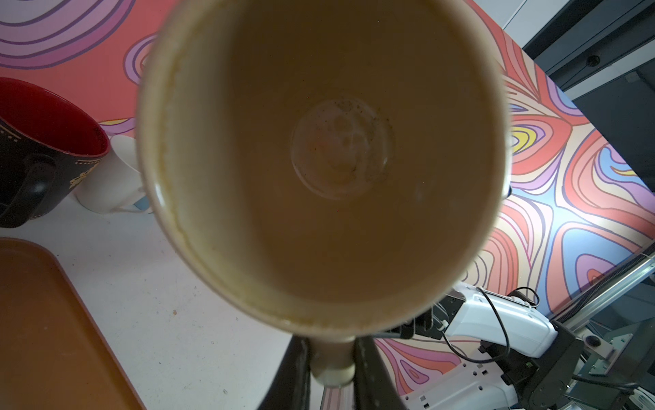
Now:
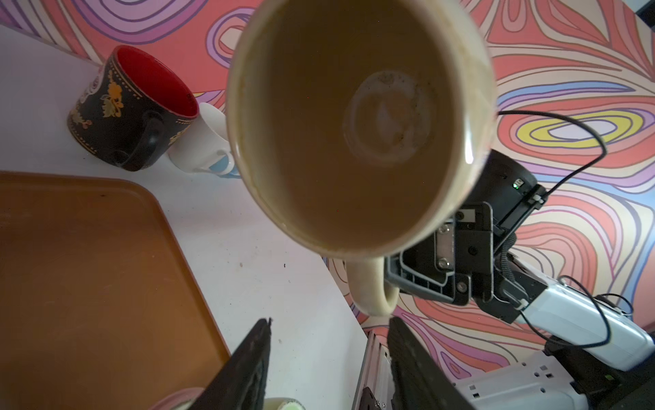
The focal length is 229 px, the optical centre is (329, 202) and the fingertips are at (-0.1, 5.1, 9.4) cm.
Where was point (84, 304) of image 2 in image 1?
out of view
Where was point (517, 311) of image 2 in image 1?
[440, 332]
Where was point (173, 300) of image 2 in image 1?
[77, 377]
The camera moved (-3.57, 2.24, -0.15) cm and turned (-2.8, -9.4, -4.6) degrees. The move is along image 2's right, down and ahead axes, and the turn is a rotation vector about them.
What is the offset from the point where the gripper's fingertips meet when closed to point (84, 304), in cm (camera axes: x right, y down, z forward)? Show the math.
Same point in image 1: out of view, so can't triangulate
Estimated depth ≈ 20.7 cm
Right of the camera ≈ -22.2 cm
Down from the camera ≈ 8.7 cm
From the fingertips = (right, down, depth) - fingertips = (-22.2, 8.7, 20.7) - (-0.1, 5.1, 9.4) = (-22.1, 3.6, 11.3) cm
If I closed now, would that point be between the fingertips? no
